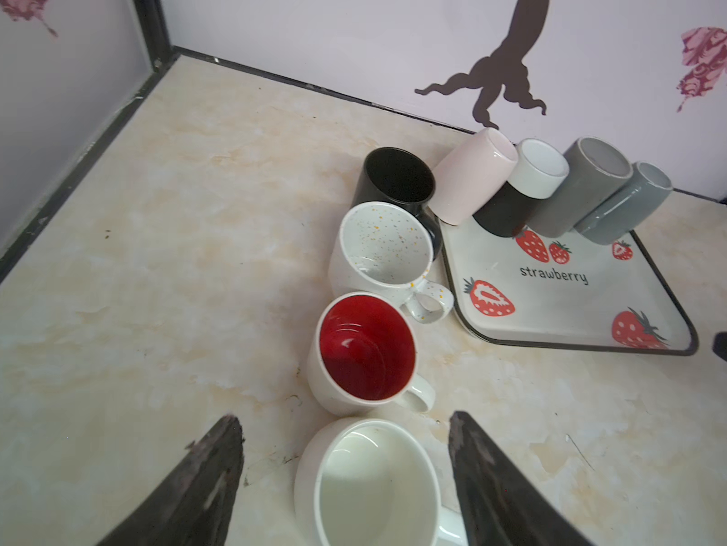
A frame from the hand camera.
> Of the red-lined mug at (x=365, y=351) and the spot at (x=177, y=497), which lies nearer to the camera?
spot at (x=177, y=497)
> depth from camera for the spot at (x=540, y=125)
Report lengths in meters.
0.612
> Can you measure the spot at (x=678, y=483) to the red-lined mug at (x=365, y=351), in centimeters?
34.7
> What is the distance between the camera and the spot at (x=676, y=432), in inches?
14.8
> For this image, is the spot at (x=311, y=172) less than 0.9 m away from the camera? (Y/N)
Y
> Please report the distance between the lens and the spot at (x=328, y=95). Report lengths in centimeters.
55.6
